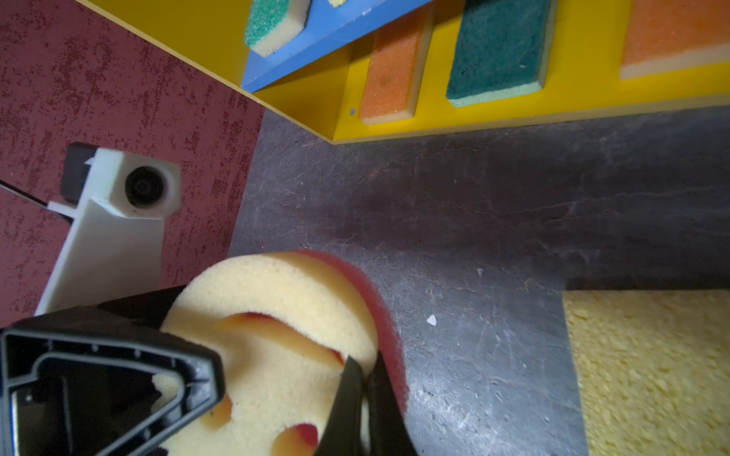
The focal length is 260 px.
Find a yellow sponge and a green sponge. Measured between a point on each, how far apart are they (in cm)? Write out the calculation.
Yellow sponge: pixel (650, 341), depth ≈ 13.5 cm
Green sponge: pixel (505, 32), depth ≈ 20.0 cm
Offset across the image ≈ 20.2 cm
Depth offset = 20.0 - 13.5 = 6.5 cm
Distance = √(offset across the image² + depth offset²) = √(20.2² + 6.5²) = 21.2 cm
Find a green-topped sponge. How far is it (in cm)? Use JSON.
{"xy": [277, 18], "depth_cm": 18.4}
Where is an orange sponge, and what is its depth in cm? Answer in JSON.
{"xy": [389, 102], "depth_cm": 27.3}
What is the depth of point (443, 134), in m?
0.257
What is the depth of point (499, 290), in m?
0.198
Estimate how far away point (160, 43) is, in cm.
22.6
